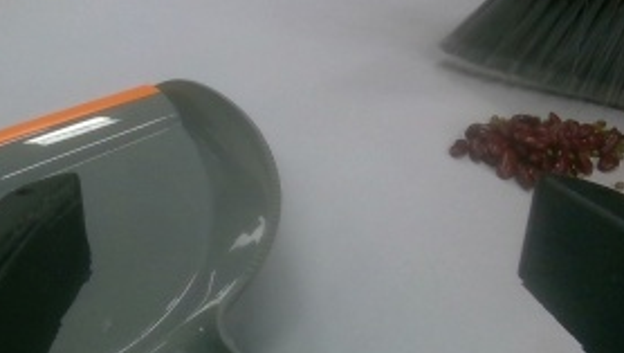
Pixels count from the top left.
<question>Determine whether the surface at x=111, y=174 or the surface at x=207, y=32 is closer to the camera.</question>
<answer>the surface at x=111, y=174</answer>
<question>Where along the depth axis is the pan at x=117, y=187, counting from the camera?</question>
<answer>0.195 meters</answer>
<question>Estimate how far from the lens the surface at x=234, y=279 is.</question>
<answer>0.175 meters</answer>
